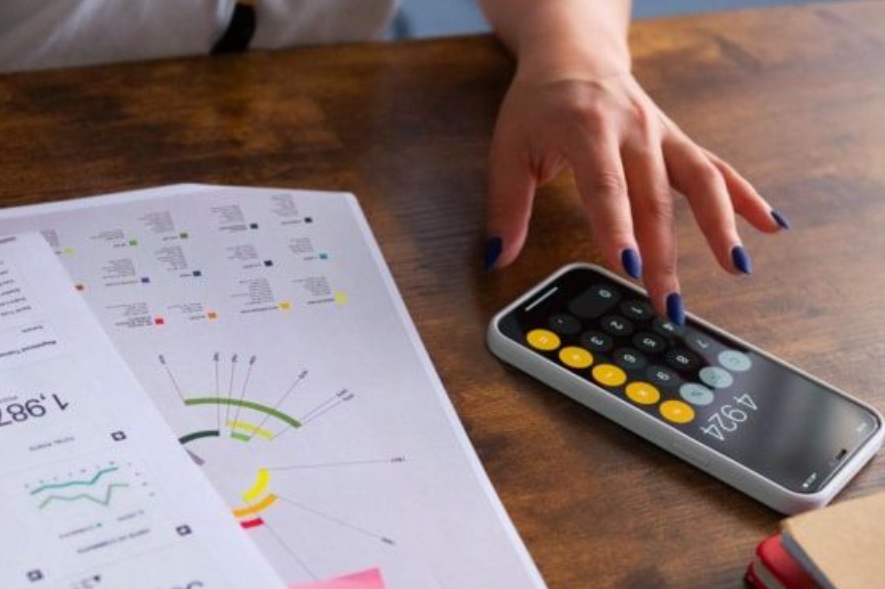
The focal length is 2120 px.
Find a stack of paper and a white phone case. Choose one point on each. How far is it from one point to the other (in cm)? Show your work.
Stack of paper: pixel (87, 522), depth ≈ 64.9 cm
White phone case: pixel (665, 431), depth ≈ 70.7 cm
Offset in the image plane ≈ 18.7 cm
Depth offset = 70.7 - 64.9 = 5.8 cm
Total distance = √(offset in the image plane² + depth offset²) = √(18.7² + 5.8²) = 19.6 cm
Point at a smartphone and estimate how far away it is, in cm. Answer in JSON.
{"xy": [687, 390], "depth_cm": 72.5}
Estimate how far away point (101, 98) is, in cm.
82.0
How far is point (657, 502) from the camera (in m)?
0.694
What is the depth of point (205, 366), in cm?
70.8
